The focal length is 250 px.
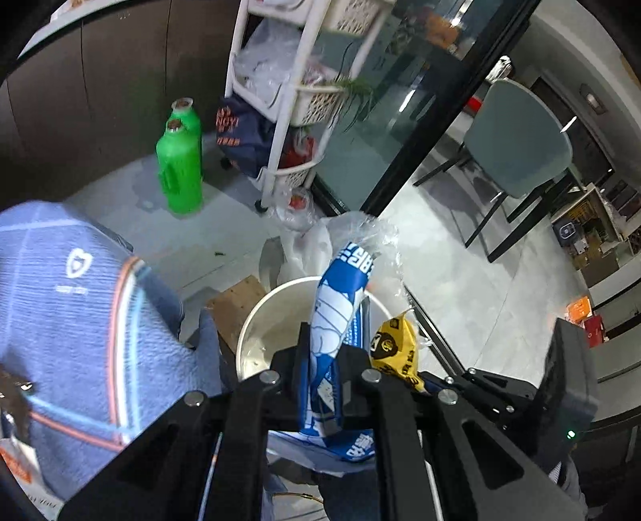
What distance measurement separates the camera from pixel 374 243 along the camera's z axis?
748 millimetres

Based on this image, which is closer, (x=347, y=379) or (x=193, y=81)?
(x=347, y=379)

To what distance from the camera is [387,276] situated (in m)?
0.68

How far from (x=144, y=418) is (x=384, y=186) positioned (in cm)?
74.7

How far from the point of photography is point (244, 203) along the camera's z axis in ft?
2.84

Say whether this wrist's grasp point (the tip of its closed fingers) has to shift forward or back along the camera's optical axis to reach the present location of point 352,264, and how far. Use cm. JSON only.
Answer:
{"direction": "back", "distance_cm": 3.1}

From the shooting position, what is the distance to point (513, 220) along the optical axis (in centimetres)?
155.3

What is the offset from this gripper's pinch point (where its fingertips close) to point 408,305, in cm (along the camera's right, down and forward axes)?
(22.3, 6.3, 46.4)

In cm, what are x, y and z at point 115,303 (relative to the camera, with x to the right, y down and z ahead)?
(-13.7, 2.5, 12.2)

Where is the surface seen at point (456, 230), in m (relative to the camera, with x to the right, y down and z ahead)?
(0.770, -0.206, 1.233)

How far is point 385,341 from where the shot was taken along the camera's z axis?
7.09 inches

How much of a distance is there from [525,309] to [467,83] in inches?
57.45

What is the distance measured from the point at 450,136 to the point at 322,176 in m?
1.85

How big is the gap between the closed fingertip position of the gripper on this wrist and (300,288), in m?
0.16

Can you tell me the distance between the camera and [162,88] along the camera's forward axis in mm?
578

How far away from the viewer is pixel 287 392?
0.07 metres

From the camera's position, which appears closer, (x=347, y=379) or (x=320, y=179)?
(x=347, y=379)

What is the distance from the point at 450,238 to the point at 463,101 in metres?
0.88

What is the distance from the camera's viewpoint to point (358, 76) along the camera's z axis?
0.55 m

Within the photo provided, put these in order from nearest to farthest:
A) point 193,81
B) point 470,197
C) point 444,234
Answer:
point 193,81, point 444,234, point 470,197

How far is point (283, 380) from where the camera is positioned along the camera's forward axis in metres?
0.08

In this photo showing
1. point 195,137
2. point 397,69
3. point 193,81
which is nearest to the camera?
point 397,69

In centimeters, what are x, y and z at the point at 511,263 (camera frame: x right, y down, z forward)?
(130.7, -1.9, 131.6)

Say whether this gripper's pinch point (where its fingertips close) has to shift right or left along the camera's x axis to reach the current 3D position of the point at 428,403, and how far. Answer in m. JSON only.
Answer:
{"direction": "right", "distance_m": 0.036}

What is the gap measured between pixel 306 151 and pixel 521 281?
62.62 inches

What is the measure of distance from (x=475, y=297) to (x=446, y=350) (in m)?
0.38

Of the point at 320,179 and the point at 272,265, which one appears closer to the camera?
the point at 272,265
